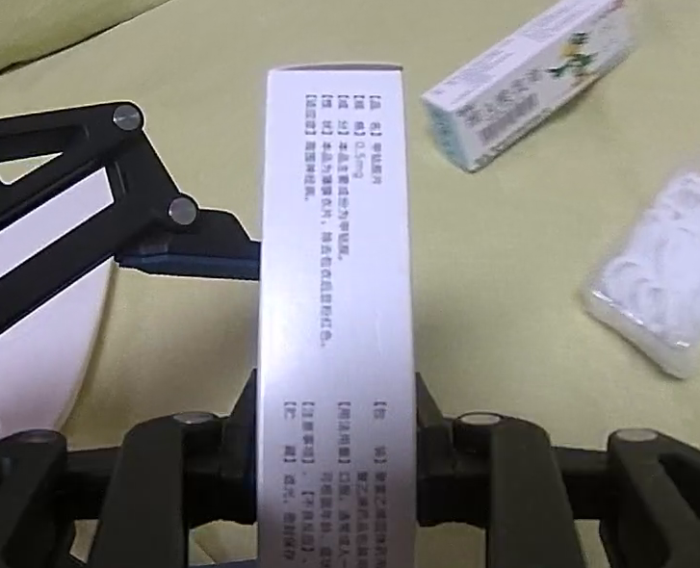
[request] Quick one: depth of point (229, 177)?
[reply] Its depth is about 39.9 centimetres.
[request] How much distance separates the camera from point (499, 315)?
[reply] Depth: 29.6 centimetres.
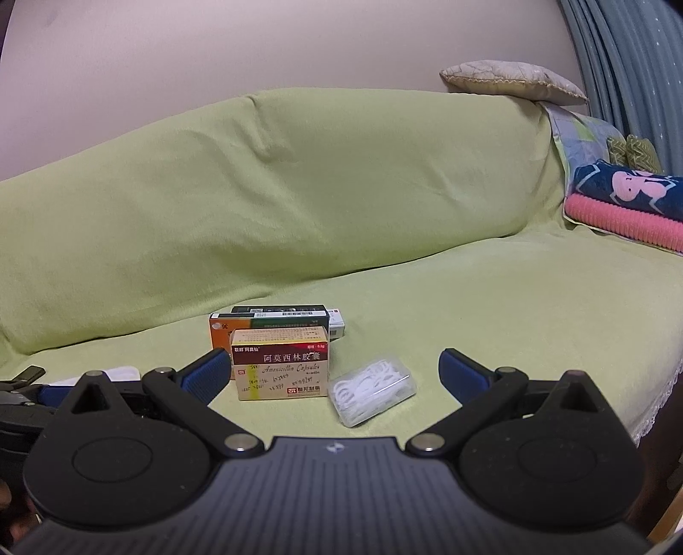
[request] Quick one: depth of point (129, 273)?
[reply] Its depth is about 55.8 centimetres.
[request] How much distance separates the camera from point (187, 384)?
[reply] Depth: 9.0 centimetres.
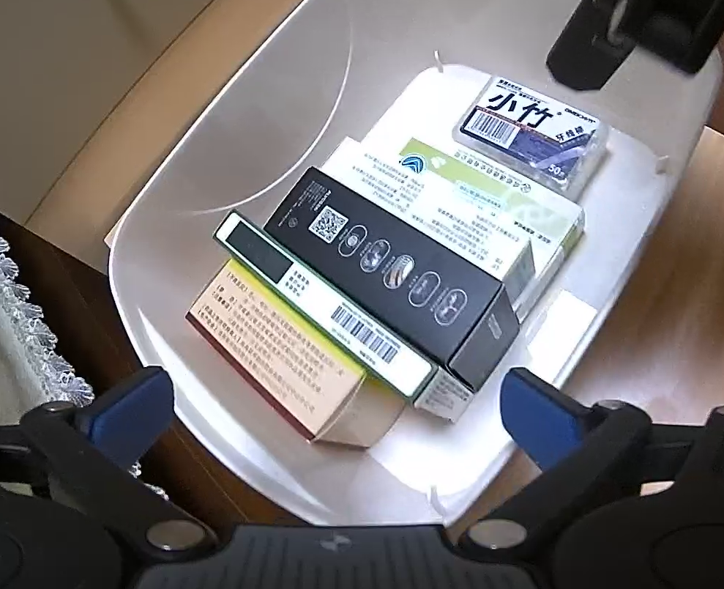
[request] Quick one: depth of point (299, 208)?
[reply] Its depth is about 27.8 centimetres.
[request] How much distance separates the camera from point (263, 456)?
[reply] Depth: 21.6 centimetres.
